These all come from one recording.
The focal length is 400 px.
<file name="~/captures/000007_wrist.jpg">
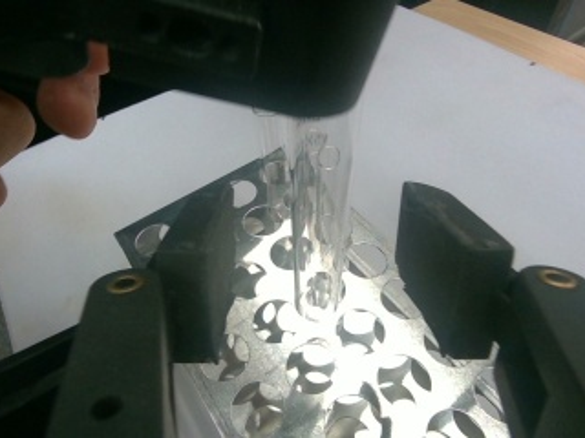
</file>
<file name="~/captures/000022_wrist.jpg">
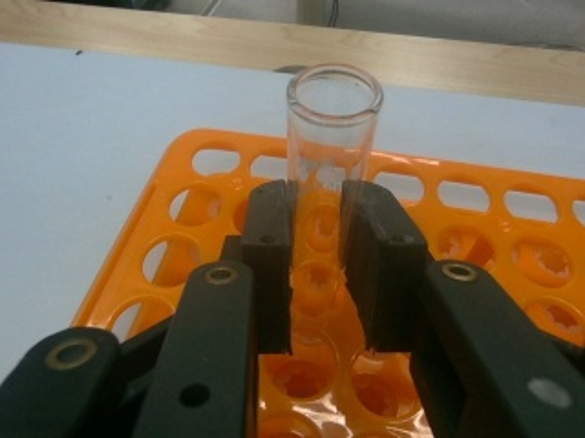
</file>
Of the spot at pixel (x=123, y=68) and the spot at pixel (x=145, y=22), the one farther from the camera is the spot at pixel (x=145, y=22).
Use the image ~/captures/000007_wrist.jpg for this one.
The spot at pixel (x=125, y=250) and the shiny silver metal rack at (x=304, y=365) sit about 3.9 inches from each other.
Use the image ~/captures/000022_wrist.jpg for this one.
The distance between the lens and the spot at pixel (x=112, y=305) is 4.4 inches.
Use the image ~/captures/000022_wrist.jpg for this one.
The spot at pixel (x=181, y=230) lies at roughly 5.0 inches from the camera.
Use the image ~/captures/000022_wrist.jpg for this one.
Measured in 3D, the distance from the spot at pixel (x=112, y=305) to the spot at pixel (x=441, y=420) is 3.5 inches.
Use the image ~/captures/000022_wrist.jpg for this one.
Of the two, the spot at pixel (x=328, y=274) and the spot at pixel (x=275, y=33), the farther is the spot at pixel (x=275, y=33).
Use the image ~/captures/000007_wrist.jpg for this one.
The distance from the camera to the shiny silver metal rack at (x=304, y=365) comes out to 5.7 inches.
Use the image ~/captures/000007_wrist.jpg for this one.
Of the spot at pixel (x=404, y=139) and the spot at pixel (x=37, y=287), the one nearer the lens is the spot at pixel (x=37, y=287).
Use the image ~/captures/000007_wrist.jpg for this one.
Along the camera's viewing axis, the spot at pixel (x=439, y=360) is 5.6 inches out.
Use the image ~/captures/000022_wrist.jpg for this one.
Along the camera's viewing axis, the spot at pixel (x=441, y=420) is 2.6 inches out.
